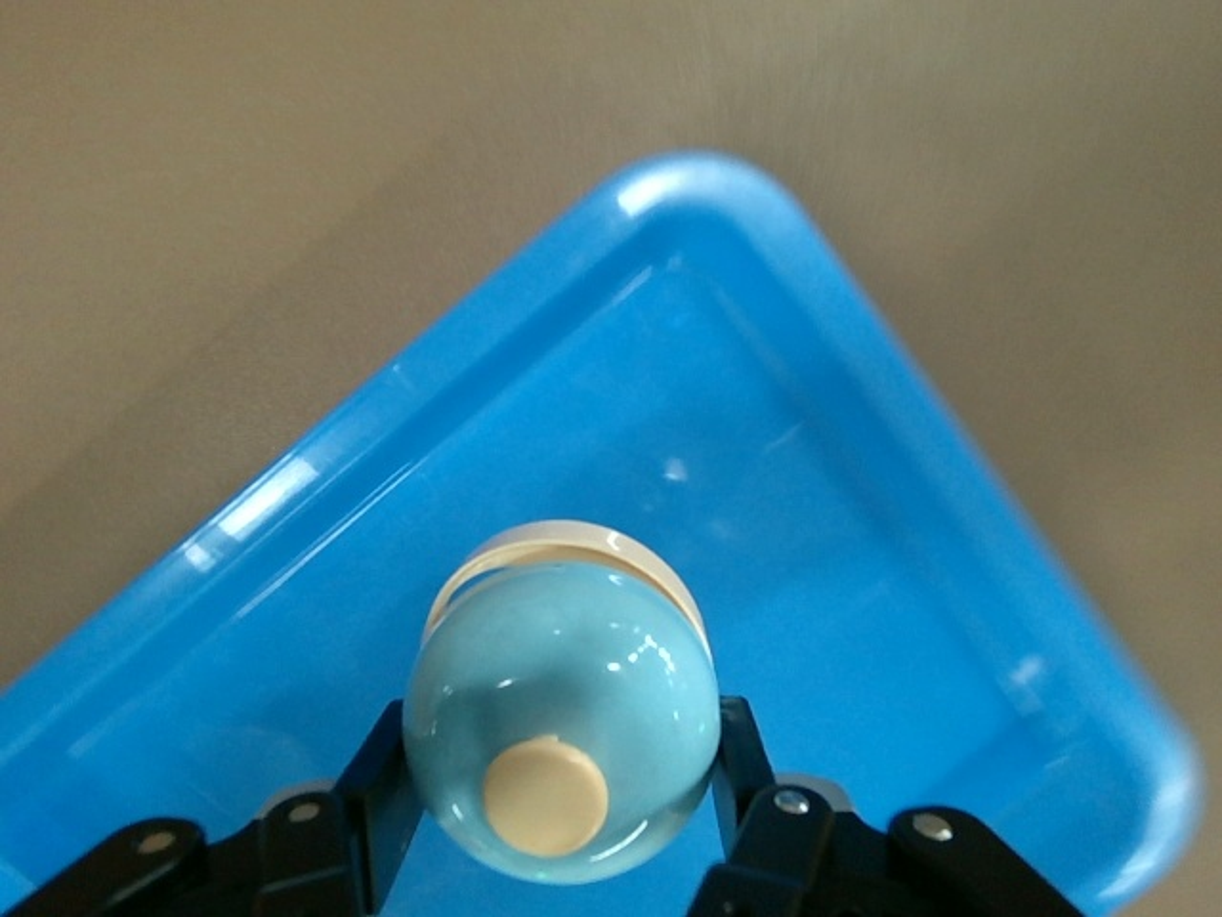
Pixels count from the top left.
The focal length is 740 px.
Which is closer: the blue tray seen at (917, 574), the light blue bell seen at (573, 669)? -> light blue bell
